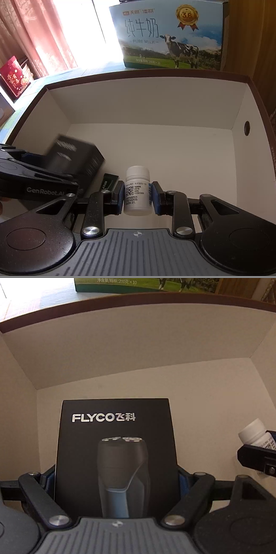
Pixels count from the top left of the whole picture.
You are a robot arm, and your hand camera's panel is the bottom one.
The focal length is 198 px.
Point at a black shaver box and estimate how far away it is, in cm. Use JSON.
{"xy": [116, 454], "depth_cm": 11.9}
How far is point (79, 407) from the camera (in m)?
0.136
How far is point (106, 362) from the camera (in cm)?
22.8
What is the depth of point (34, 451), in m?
0.199
